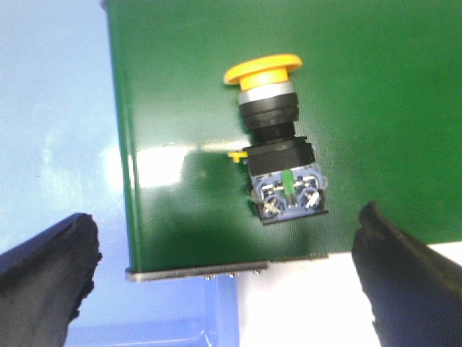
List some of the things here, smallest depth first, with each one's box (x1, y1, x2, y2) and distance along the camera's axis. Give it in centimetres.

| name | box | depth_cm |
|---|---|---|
| yellow push button switch | [224, 54, 302, 91] | 18.2 |
| green tray | [107, 0, 462, 280] | 19.5 |
| blue plastic tray | [0, 0, 238, 347] | 25.7 |

